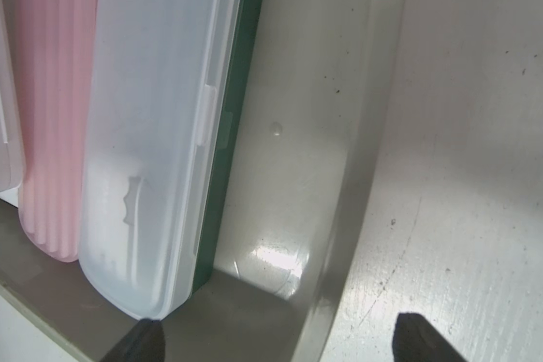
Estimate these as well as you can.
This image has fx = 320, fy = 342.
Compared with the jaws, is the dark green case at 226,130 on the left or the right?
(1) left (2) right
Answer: (1) left
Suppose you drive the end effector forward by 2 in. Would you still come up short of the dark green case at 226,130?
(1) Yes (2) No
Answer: (1) Yes
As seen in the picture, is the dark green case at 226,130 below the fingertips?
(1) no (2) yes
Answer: (1) no
